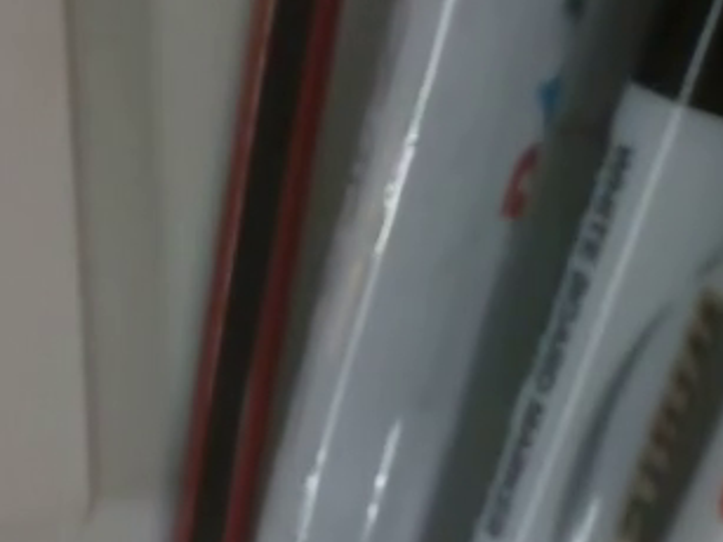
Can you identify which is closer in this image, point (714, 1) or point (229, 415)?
point (714, 1)

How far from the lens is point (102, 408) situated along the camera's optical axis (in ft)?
0.48

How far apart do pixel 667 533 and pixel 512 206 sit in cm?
3.3

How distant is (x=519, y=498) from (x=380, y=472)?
0.52 inches

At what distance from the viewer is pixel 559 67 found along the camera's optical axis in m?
0.12

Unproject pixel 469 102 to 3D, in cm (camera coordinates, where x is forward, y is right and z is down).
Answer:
(12.0, 0.9, -1.4)

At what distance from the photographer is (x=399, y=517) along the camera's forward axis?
0.13 m

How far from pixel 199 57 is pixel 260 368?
1.22 inches

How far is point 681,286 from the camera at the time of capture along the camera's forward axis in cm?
12.0

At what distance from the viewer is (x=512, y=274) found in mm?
127

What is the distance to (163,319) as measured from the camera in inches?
5.61

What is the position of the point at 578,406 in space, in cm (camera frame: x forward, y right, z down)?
(12.4, 1.9, 1.2)

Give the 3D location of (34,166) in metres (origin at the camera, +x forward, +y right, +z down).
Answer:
(0.138, -0.031, -0.010)

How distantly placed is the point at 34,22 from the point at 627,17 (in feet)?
0.18

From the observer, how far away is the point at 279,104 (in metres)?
0.13

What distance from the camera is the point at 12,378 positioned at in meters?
0.14

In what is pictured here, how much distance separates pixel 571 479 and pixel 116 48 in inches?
2.27

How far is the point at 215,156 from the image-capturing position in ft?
0.45

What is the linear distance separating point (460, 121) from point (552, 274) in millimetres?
18
